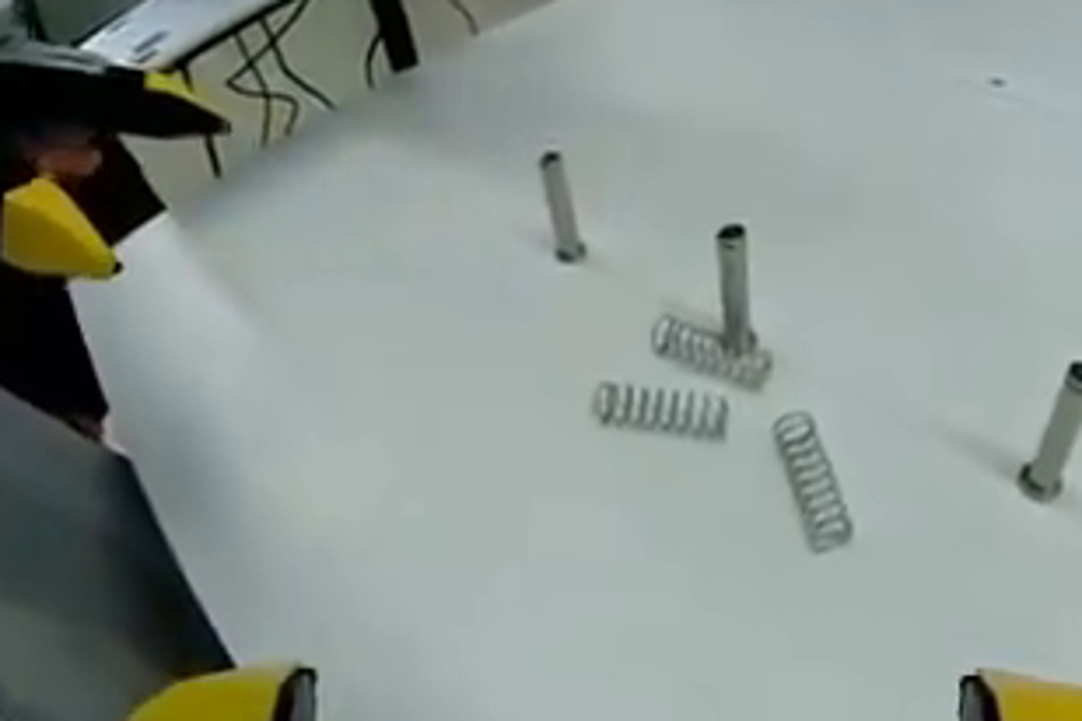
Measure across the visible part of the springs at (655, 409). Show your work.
Actual size ≈ 5.6 cm
Endpoints: (592, 400), (727, 420)
Size in pixels = sqrt((727 - 592)^2 + (420 - 400)^2) = 136 px
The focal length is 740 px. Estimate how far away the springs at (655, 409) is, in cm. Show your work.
Distance from the camera = focal length * actual size / size in pixels = 740 * 5.6 / 136 = 30.5 cm
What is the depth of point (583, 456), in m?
0.284
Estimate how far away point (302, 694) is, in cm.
8.2
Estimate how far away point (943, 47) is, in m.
0.536
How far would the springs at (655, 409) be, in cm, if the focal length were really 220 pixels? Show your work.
Distance from the camera = focal length * actual size / size in pixels = 220 * 5.6 / 136 = 9.1 cm
